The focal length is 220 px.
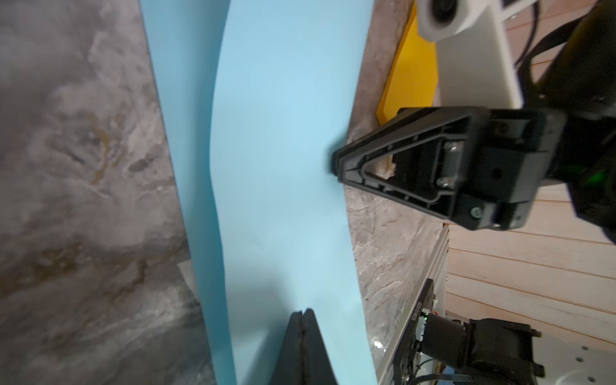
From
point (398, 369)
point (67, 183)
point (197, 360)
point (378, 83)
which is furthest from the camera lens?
point (398, 369)

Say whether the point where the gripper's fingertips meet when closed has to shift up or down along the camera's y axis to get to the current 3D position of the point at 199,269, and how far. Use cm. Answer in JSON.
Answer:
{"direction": "up", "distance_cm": 2.3}

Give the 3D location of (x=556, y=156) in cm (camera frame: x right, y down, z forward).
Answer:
(14.8, -2.1, 12.6)

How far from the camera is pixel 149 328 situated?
75mm

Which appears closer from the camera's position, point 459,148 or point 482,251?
point 459,148

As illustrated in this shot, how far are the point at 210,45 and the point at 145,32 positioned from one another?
19 mm

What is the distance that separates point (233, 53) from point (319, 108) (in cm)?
5.4

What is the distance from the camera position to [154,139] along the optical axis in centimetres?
7.1

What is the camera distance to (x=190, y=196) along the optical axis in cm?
8.1

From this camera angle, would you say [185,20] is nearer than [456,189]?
Yes

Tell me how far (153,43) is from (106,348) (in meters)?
0.090

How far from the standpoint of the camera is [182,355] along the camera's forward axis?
8.3 cm

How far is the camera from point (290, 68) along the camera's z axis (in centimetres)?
9.6

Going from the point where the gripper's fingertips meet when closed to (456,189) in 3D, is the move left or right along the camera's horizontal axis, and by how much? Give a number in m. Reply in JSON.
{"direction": "right", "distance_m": 0.094}

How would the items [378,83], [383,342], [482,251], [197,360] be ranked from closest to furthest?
[197,360] < [378,83] < [383,342] < [482,251]

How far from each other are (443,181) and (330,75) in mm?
92

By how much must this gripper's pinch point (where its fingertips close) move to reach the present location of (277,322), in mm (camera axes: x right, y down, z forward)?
(-15, 15, 22)

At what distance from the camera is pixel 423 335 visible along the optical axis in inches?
13.72

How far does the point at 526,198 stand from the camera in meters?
0.119

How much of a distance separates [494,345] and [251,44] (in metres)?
0.428

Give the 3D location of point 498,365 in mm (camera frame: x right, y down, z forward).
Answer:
(248, 204, 274)

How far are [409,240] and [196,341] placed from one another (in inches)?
11.31

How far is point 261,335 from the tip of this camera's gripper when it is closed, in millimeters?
32

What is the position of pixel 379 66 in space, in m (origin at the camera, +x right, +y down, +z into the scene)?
(0.066, -0.105, 0.188)

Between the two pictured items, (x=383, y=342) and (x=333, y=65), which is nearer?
(x=333, y=65)

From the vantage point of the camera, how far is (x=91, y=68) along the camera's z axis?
59 mm

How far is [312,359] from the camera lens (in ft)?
0.222
